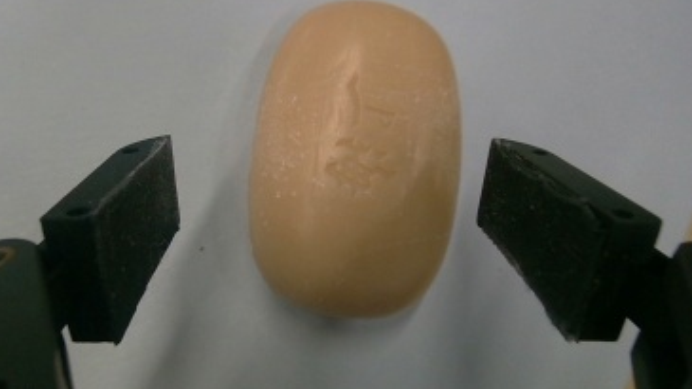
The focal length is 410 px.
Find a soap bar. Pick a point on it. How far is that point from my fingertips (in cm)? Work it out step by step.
Where the fingertips would meet: pixel (321, 153), depth ≈ 10.8 cm
Soap bar: pixel (355, 171), depth ≈ 10.2 cm
Ahead = object depth − fingertip depth = 10.2 − 10.8 = -0.6 cm
Right of the fingertips ≈ 0.8 cm
Down from the fingertips ≈ 0.5 cm
Distance = √(ahead² + right² + down²) = √((-0.6)² + 0.8² + 0.5²) = 1.1 cm
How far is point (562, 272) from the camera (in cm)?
7.8
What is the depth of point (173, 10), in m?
0.14
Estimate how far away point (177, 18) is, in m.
0.14
